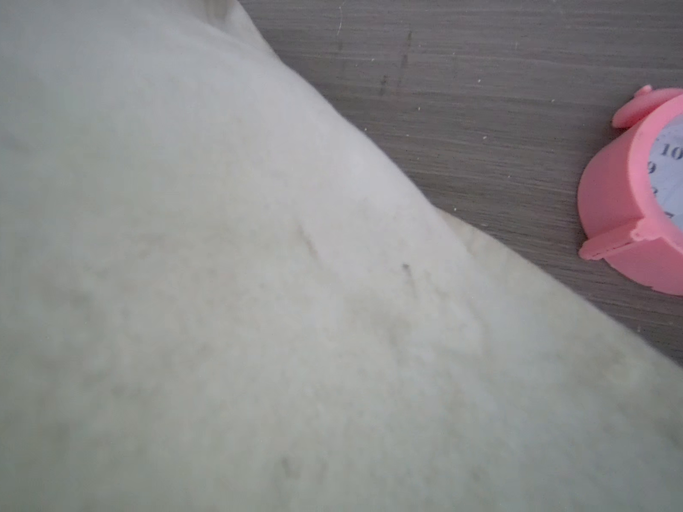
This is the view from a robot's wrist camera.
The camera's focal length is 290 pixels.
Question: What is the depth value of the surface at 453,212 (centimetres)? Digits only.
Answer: 20.7

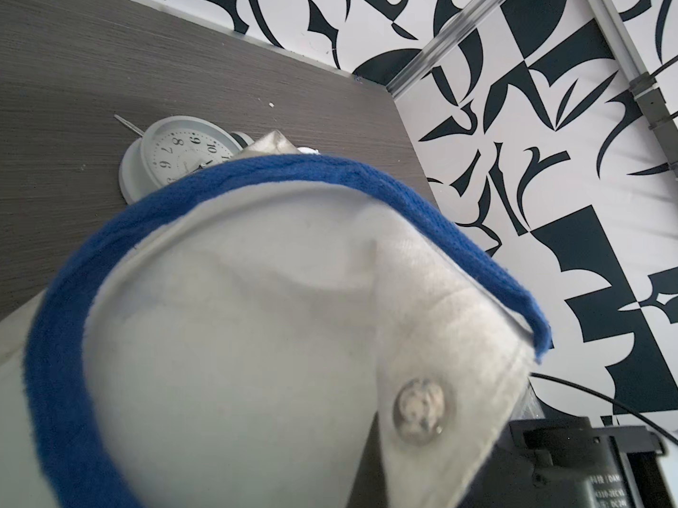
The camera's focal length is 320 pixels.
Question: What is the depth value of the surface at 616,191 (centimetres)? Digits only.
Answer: 54.7

